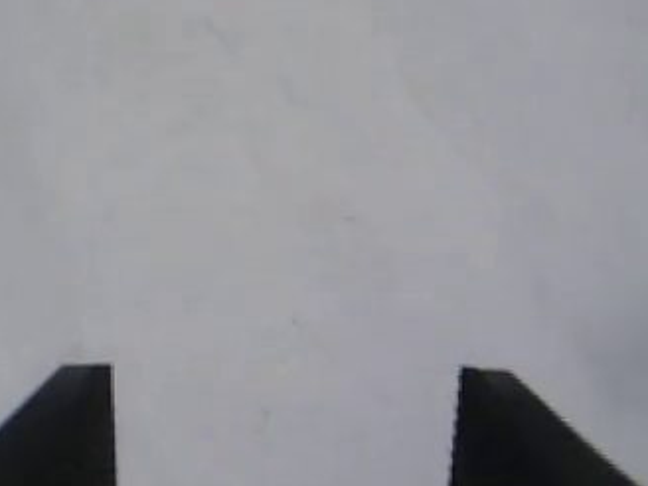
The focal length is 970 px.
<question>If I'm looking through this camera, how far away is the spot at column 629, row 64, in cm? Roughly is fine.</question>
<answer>Roughly 51 cm.</answer>
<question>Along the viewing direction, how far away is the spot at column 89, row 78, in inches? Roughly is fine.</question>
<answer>That's 11 in.</answer>
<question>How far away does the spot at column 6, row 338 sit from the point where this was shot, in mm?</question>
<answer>Somewhere near 215 mm.</answer>
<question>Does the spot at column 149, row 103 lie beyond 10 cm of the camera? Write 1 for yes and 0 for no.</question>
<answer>1</answer>
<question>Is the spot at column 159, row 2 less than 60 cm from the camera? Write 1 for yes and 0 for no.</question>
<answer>1</answer>
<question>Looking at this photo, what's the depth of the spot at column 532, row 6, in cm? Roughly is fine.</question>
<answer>It's 47 cm away.</answer>
